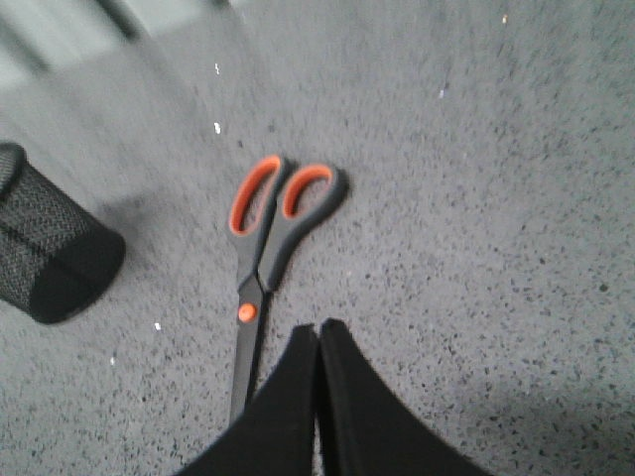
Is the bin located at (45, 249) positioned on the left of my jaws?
Yes.
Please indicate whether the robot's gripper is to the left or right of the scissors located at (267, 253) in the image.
Right.
